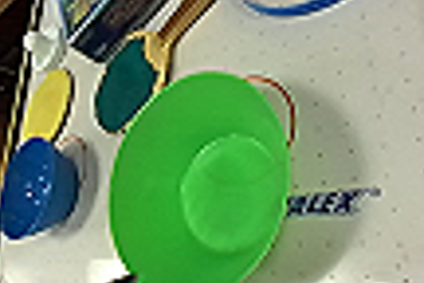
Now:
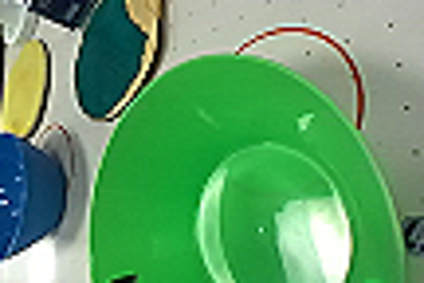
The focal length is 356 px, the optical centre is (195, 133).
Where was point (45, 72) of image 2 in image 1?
[68, 94]
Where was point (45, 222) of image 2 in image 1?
[60, 210]
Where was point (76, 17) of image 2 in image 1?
[103, 54]
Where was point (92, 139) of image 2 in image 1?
[105, 148]
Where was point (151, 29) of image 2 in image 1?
[161, 68]
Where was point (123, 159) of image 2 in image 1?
[137, 154]
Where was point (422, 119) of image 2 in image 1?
[326, 136]
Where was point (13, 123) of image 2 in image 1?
[34, 134]
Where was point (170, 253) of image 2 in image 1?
[164, 223]
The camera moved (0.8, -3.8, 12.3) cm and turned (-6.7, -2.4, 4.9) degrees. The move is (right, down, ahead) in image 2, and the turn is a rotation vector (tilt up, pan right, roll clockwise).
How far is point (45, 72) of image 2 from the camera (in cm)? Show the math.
In image 1: (68, 94)
Lens distortion: small
Corrected for the turn = (68, 94) rotated by (6.7, 2.4, -4.9) degrees = (78, 63)
Parallax in x = 78 - 45 = 33 px
Pixels from centre = 78 - 195 = -117 px
Depth = (focal length · move right - pixels from centre · move ahead) / parallax = (356 · 0.8 - (-117) · 12.3) / 33 = (284.8 - (-1439.1)) / 33 = 1723.9 / 33 = 52.2 cm
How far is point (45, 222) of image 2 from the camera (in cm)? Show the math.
In image 1: (60, 210)
Lens distortion: small
Corrected for the turn = (60, 210) rotated by (6.7, 2.4, -4.9) degrees = (84, 177)
Parallax in y = 177 - 222 = -45 px
Pixels from centre = 177 - 133 = 44 px
Depth = (focal length · move down - pixels from centre · move ahead) / parallax = (356 · (-3.8) - 44 · 12.3) / (-45) = (-1352.8 - 541.2) / (-45) = -1894 / (-45) = 42.1 cm
